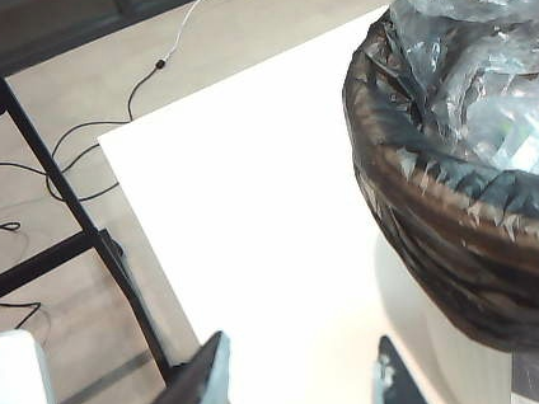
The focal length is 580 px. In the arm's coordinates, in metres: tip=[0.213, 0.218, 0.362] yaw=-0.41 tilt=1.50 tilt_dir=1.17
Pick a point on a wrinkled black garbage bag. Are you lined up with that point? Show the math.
Wrinkled black garbage bag: pixel (533, 263)
Spot straight below the gripper: below the picture
Offset right in the picture ~ 0.058 m
Offset up in the picture ~ 0.085 m
Picture right, in the arm's axes = (cos(yaw), sin(yaw)) = (cos(-0.41), sin(-0.41)) = (0.917, -0.399)
Picture up, in the arm's axes = (-sin(yaw), cos(yaw)) = (0.399, 0.917)
Move = offset right * picture right + offset up * picture up = 0.058 * (0.917, -0.399) + 0.085 * (0.399, 0.917) = (0.087, 0.055) m
Goal = tip + move = (0.213, 0.218) + (0.087, 0.055) = (0.300, 0.273) m
Distance to move = sqrt(0.087**2 + 0.055**2) = 0.103 m
Lined up (within 0.02 m)? 0.103 >= 0.02, so no
